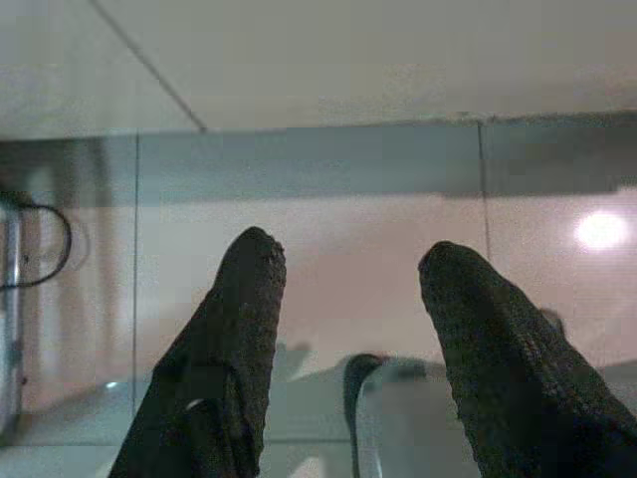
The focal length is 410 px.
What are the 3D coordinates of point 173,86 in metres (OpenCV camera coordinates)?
(-0.160, -0.167, 0.437)

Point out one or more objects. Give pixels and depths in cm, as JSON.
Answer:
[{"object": "tiled floor", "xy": [348, 239], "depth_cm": 63.5}]

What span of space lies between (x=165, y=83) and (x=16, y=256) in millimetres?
432

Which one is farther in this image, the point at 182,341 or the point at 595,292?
the point at 595,292

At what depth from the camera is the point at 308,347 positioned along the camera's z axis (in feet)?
2.056

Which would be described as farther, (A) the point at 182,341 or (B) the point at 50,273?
(B) the point at 50,273

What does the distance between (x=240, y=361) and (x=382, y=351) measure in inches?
23.01

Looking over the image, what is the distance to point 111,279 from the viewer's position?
2.135 feet

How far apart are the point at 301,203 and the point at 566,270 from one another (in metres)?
0.420

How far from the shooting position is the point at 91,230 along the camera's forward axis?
0.658 metres

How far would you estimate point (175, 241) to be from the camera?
0.651 m

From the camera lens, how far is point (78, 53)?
0.370 metres

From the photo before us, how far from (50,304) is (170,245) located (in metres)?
0.219

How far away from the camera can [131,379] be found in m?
0.637

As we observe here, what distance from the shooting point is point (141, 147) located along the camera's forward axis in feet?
2.168

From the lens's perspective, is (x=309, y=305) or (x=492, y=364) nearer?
(x=492, y=364)

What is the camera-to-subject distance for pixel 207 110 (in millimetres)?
508

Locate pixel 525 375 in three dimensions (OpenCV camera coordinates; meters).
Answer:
(0.032, 0.021, 0.063)
